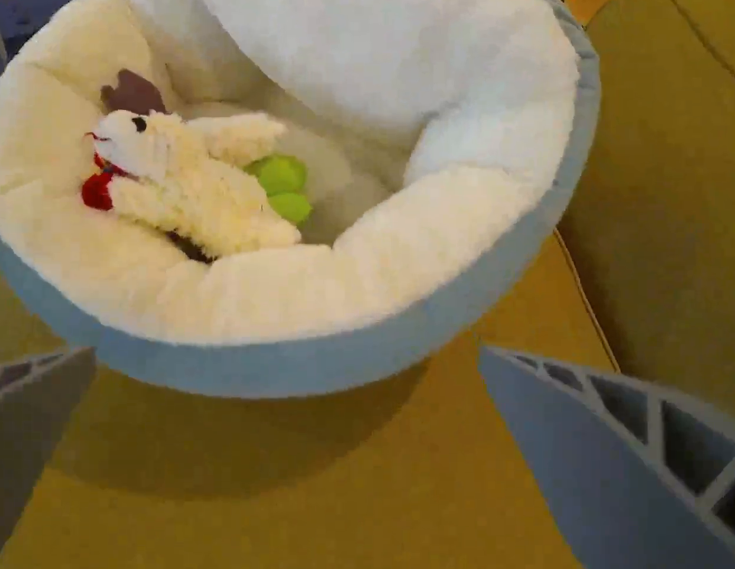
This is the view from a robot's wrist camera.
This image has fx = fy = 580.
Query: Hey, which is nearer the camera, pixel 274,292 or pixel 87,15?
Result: Pixel 274,292 is closest.
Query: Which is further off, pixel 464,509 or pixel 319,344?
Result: That's pixel 464,509.
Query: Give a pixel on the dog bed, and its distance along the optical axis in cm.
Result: 481,305, 38cm
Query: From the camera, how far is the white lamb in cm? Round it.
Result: Close to 38cm.
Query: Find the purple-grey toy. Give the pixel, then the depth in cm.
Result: 132,91, 50cm
